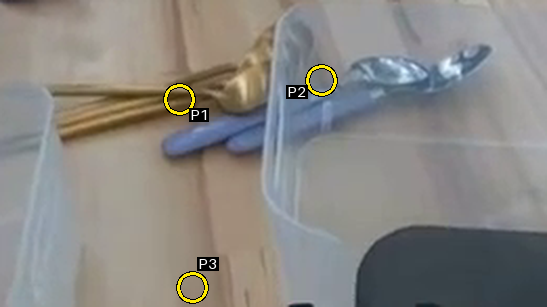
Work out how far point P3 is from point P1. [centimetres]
Around 13.1 cm
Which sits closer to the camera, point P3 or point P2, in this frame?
Point P3
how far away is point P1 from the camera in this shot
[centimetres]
Around 40.2 cm
